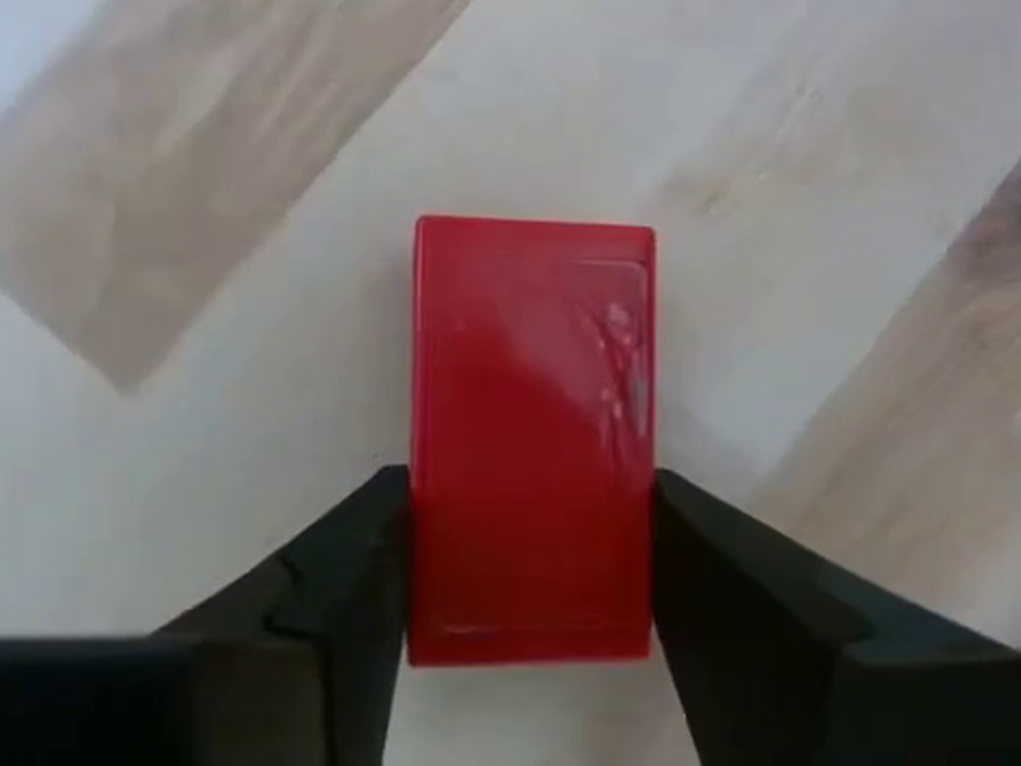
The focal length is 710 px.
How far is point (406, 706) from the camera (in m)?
0.109
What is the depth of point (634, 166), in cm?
11.2
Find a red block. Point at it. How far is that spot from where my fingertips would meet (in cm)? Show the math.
Where the fingertips would meet: at (528, 497), depth ≈ 10.9 cm
Red block: at (530, 421), depth ≈ 9.4 cm
Forward = object depth - fingertip depth = 9.4 - 10.9 = -1.5 cm
Right of the fingertips ≈ -0.1 cm
Down from the fingertips ≈ -1.3 cm
Distance = sqrt(forward^2 + right^2 + down^2) = sqrt((-1.5)^2 + (-0.1)^2 + (-1.3)^2) = 2.0 cm
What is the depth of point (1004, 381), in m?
0.111
